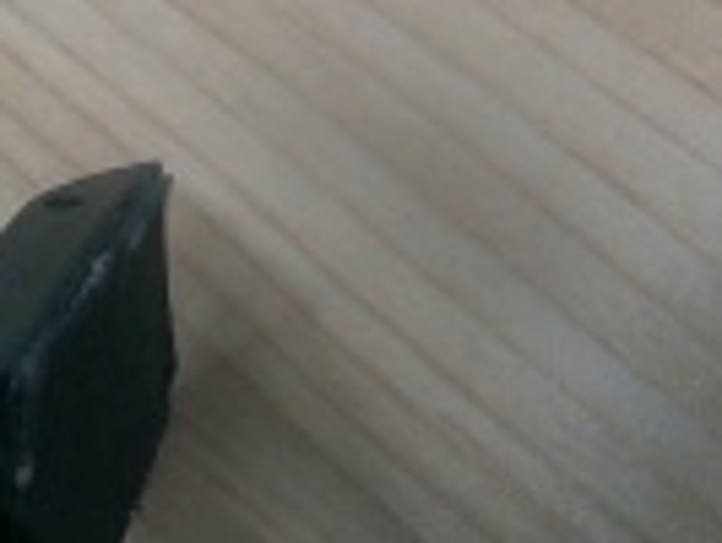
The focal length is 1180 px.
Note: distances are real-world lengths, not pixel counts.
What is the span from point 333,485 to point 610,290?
3.2 cm

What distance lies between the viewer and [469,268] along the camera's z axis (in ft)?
0.372

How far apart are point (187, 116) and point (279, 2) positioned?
1.7 cm

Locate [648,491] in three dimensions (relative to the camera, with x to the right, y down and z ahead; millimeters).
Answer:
(25, 19, 103)

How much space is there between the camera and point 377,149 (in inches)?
4.71

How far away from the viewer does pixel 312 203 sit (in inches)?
4.61

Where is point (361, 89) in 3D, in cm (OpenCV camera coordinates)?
(0.0, -1.9, 12.3)

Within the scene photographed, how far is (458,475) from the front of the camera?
10.5 centimetres

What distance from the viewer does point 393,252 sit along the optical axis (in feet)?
0.375

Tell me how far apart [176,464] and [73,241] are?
0.032 m

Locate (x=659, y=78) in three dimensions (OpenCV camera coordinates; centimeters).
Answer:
(3.1, -2.0, 12.3)

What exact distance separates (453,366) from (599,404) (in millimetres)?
14

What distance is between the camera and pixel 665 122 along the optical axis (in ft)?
0.394

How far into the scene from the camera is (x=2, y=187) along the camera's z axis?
0.389ft

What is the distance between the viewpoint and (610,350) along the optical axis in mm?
109

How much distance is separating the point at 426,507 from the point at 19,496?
4.5 cm

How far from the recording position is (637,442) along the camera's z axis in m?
0.105
